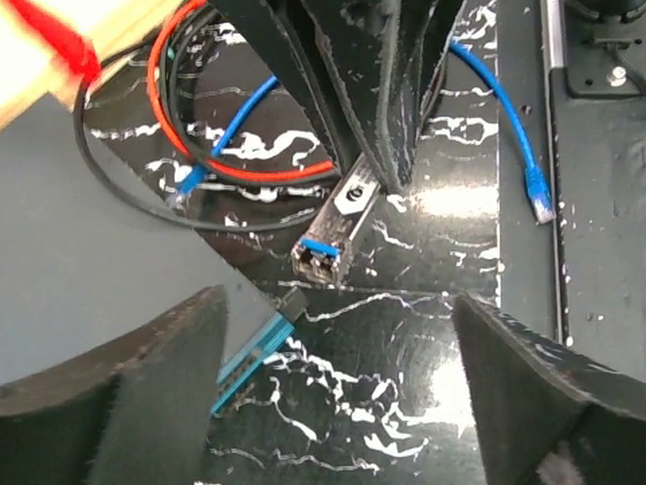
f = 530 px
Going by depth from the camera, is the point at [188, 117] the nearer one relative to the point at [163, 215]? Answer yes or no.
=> no
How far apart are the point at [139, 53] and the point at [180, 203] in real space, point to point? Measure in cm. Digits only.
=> 18.0
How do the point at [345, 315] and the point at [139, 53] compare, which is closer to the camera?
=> point at [345, 315]
